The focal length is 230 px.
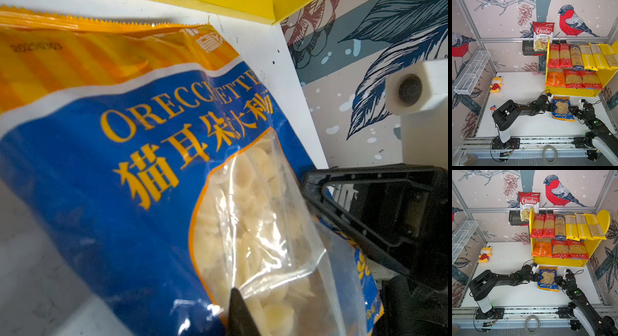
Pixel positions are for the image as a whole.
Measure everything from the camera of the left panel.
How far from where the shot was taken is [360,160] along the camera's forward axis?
1.839ft

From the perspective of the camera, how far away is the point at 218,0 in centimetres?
25.6

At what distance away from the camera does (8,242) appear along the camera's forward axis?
0.095 metres

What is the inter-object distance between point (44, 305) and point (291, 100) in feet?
1.340

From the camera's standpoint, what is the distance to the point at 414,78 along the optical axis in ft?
0.602

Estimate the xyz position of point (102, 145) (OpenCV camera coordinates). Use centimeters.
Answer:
(-4.6, -0.8, 8.2)

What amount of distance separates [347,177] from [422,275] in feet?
0.217

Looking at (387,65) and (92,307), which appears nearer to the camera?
(92,307)

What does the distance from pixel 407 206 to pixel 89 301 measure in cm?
20.1

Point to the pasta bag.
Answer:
(258, 236)

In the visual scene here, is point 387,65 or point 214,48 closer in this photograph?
point 214,48

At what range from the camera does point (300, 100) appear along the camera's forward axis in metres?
0.453

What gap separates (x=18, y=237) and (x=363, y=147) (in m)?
0.602

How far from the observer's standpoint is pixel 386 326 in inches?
11.36

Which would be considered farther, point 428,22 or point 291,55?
point 291,55

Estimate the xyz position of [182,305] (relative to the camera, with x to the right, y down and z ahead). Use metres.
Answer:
(-0.014, 0.041, 0.074)

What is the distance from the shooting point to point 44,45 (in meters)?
0.097

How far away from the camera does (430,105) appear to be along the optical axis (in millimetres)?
178
